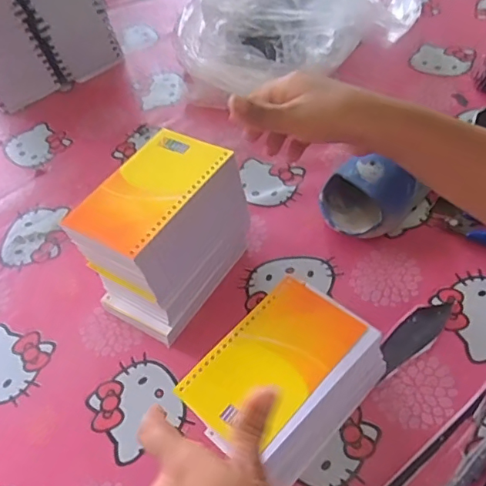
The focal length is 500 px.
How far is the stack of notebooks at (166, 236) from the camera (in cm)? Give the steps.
Opposite edges: (231, 150), (105, 309)
Actual size ~ 18.2 cm
Size in pixels = sqrt((231 - 105)**2 + (309 - 150)**2) = 203 px
Depth = focal length * actual size / size in pixels = 500 * 18.2 / 203 = 44.8 cm
